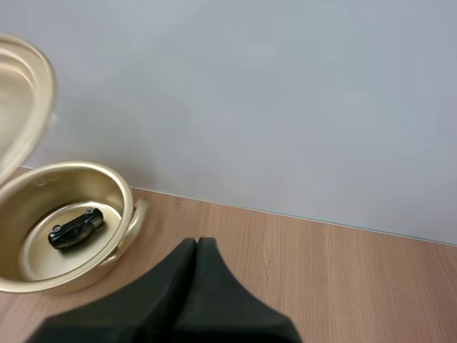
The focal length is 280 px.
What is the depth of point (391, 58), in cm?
21.2
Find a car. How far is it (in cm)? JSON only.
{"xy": [74, 229], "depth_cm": 33.7}
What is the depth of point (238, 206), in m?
0.41
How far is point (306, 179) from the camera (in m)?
0.33
